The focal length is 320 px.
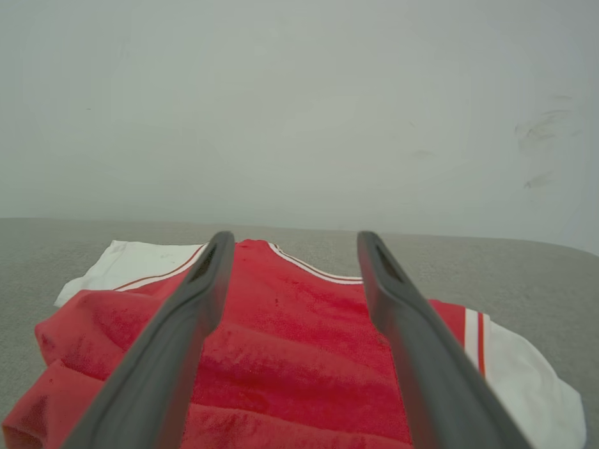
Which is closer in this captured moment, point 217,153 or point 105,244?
point 105,244

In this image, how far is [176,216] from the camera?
0.689 m

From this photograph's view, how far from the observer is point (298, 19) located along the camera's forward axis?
0.498 meters

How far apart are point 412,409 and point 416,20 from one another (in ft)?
1.864

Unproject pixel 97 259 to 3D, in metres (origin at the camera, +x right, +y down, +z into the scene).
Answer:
(-0.249, 0.043, 0.375)

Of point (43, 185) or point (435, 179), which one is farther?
point (43, 185)

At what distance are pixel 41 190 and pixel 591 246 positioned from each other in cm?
119.5

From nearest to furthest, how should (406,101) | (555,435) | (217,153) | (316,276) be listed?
(555,435) → (316,276) → (406,101) → (217,153)

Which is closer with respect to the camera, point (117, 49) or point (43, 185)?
point (117, 49)

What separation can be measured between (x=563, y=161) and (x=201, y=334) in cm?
68.3

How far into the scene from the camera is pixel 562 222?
58.3cm

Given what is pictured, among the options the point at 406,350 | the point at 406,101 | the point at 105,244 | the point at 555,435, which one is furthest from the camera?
the point at 406,101

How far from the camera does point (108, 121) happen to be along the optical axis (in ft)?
2.018

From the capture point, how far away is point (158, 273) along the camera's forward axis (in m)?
0.340

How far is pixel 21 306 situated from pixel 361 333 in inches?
13.00

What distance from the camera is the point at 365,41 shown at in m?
0.500

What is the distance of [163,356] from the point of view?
66mm

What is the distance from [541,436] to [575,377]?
0.222ft

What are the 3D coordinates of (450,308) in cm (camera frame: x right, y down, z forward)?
(11.7, 6.6, 24.2)

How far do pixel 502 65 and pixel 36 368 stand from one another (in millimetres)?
694

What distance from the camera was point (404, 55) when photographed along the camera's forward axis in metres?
0.501

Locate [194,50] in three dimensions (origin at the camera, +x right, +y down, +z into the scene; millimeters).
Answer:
(-185, -307, 538)

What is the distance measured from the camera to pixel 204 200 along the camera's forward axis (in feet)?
2.175
